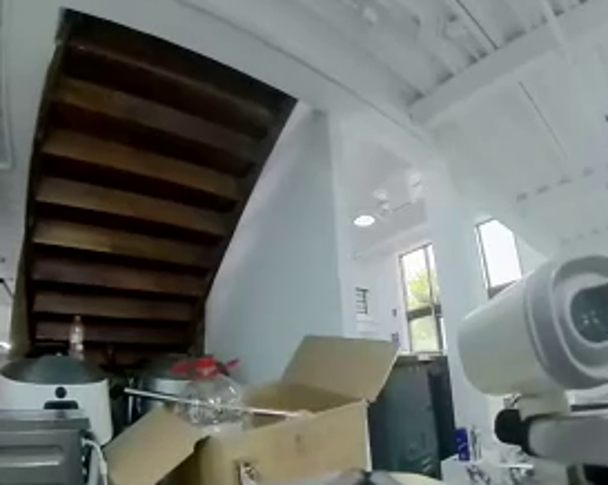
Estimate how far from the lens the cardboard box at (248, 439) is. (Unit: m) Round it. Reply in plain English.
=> About 0.8 meters.
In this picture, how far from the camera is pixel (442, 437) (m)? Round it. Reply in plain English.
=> The depth is 1.6 meters.
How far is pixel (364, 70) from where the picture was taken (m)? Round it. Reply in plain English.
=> It's 1.9 meters away.
